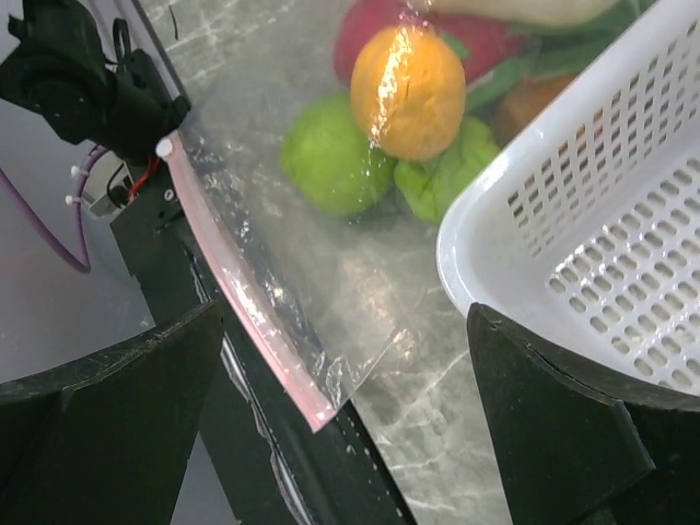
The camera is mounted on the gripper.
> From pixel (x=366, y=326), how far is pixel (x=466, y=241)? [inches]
5.4 inches
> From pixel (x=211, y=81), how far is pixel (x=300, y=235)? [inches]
7.6 inches
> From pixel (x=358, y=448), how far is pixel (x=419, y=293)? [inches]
4.5 inches
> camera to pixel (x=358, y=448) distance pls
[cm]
29.5 centimeters
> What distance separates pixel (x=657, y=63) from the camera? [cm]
19.3 centimeters
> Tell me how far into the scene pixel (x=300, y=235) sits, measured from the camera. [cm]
34.4 centimeters
